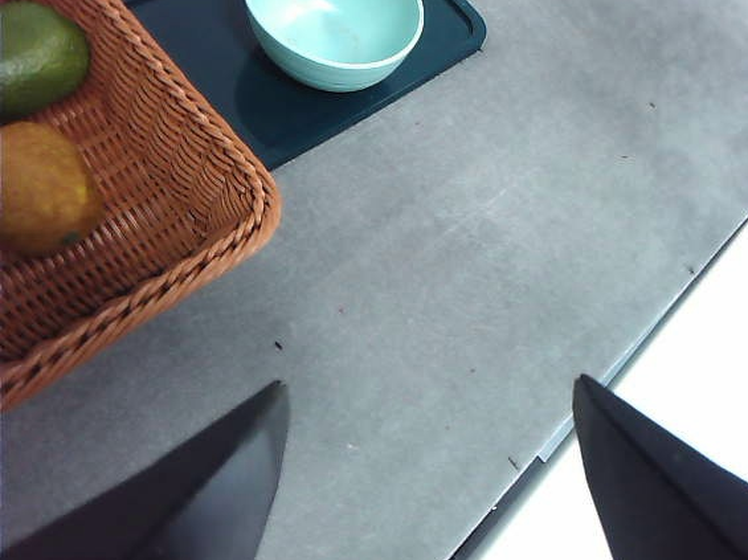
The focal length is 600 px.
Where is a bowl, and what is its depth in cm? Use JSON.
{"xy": [332, 11], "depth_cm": 45.9}
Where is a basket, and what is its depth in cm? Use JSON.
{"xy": [160, 186], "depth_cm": 36.4}
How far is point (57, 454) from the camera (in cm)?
30.1
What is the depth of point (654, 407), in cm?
41.3
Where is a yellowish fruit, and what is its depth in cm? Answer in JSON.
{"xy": [43, 188], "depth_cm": 29.7}
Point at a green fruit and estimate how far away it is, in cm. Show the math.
Location: (40, 54)
Edges: (45, 5), (45, 107)
Span in the image = 107 − 5 = 102 px
Real span ≈ 5.6 cm
Distance = focal length × real span / span in the image = 600 × 5.6 / 102 = 32.9 cm
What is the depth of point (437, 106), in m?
0.468
